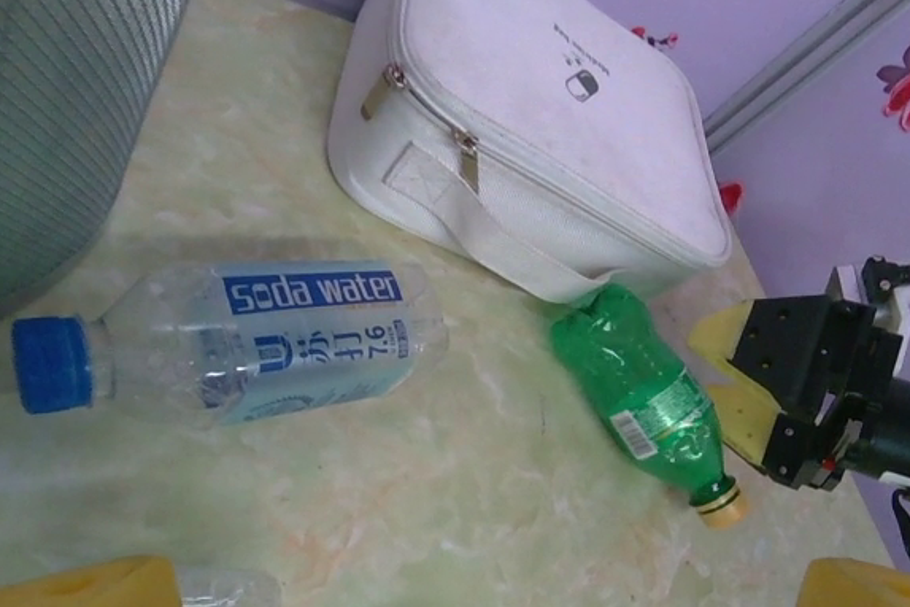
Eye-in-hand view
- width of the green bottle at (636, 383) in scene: 2 in
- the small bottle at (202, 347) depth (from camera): 9 in
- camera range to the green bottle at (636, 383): 15 in
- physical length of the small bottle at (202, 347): 6 in
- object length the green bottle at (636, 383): 7 in
